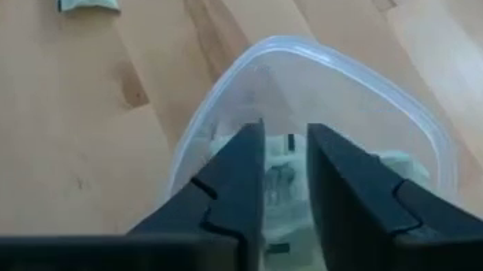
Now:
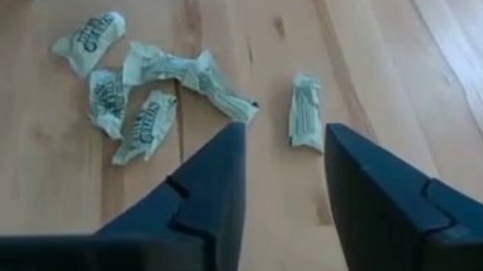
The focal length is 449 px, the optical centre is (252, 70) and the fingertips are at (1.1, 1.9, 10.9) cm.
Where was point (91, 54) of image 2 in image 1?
out of view
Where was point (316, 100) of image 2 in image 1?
out of view
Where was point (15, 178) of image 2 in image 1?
out of view
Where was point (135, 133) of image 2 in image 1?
out of view
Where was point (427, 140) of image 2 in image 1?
out of view
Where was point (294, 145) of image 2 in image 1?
[65, 10]
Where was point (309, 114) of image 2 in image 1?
out of view
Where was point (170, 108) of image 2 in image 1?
out of view
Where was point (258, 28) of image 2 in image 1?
out of view
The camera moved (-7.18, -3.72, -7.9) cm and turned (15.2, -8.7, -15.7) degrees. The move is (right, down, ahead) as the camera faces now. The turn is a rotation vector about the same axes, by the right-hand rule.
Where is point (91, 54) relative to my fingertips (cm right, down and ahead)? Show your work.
Same point in image 1: out of view, so can't triangulate
Depth ≈ 27.7 cm
Right of the camera = (x − centre x) × depth / focal length = (91 − 252) × 27.7 / 449 = -9.9 cm
Down from the camera = (y − centre y) × depth / focal length = (54 − 70) × 27.7 / 449 = -1.0 cm
Offset = (right, down, depth) − fingertips = (-9.9, -1.0, 27.7) − (1.1, 1.9, 10.9) = (-11.0, -2.9, 16.8) cm
If I closed now, would that point be between the fingertips? no
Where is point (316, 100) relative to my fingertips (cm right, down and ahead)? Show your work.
Same point in image 1: out of view, so can't triangulate
Depth ≈ 29.9 cm
Right of the camera = (x − centre x) × depth / focal length = (316 − 252) × 29.9 / 449 = 4.3 cm
Down from the camera = (y − centre y) × depth / focal length = (100 − 70) × 29.9 / 449 = 2.0 cm
Offset = (right, down, depth) − fingertips = (4.3, 2.0, 29.9) − (1.1, 1.9, 10.9) = (3.2, 0.1, 19.0) cm
If I closed now, would that point be between the fingertips? no
